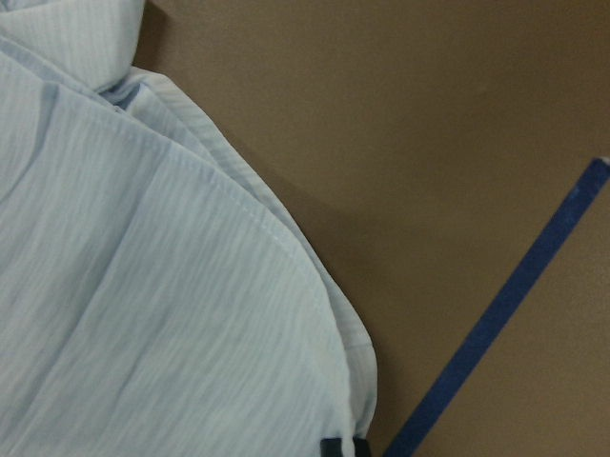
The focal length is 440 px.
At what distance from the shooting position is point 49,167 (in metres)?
0.199

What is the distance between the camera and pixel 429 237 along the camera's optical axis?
7.51 inches

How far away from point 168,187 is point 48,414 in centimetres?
11.5

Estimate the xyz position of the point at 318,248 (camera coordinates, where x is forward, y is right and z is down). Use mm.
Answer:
(194, 6, 10)

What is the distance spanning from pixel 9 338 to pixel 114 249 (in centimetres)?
6.3

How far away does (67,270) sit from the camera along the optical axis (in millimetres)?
197

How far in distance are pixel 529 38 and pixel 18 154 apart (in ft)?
0.758

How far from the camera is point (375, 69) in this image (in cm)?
19.3

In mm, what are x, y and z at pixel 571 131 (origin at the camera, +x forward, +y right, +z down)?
(187, 113, -41)

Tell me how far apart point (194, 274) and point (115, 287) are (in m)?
0.036

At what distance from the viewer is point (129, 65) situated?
0.658ft

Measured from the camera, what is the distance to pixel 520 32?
189mm

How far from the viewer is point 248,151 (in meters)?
0.197

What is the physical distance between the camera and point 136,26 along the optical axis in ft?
0.656

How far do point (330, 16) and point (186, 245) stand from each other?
12.0 cm

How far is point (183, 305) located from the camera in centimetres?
19.5

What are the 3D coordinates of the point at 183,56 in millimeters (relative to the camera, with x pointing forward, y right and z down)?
(199, -55, -77)

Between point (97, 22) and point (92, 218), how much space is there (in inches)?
3.55
